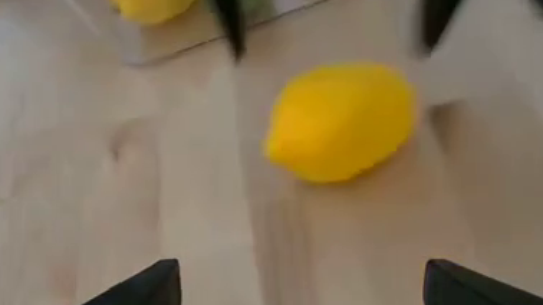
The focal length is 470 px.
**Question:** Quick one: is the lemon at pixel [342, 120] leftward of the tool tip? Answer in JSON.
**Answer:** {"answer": false}

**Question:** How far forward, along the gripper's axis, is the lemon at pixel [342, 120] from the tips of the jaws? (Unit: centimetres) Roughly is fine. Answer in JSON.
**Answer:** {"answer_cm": 10}

